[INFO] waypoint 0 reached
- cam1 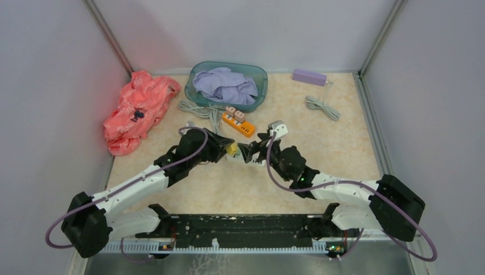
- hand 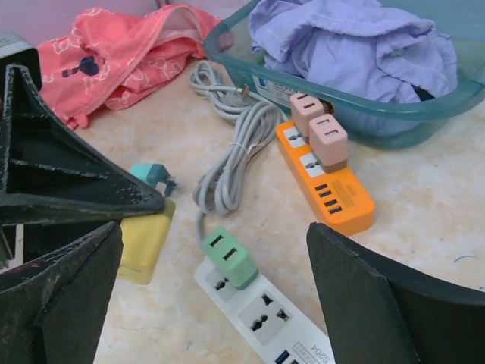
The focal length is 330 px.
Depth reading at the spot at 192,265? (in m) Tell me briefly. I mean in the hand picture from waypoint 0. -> Roughly 0.351 m from the viewpoint.
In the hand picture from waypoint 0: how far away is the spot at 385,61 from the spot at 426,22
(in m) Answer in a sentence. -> My estimate is 0.056 m.
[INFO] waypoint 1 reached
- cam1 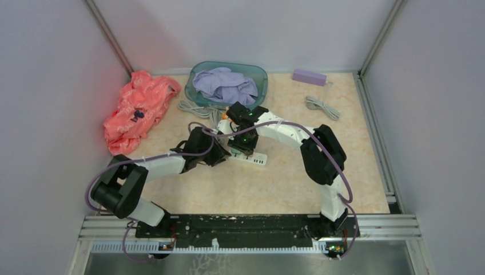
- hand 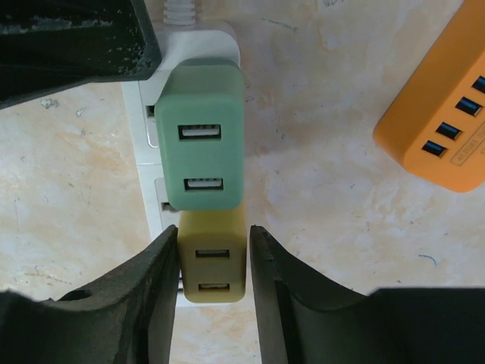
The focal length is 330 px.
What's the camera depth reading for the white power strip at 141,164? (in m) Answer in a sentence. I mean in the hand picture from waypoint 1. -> That's 0.149 m.
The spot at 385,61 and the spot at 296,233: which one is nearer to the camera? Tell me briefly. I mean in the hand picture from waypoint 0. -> Closer: the spot at 296,233
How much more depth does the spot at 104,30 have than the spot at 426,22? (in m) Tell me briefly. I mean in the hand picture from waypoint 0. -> 0.209 m, approximately.
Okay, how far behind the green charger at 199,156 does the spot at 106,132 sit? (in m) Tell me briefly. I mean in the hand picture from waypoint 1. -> Around 0.073 m, I think.
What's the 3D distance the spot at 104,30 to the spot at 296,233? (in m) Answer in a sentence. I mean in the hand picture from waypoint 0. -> The distance is about 0.500 m.
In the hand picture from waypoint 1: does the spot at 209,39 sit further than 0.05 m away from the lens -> yes
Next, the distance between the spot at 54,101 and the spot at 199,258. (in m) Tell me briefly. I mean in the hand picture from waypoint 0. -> Just about 0.384 m.
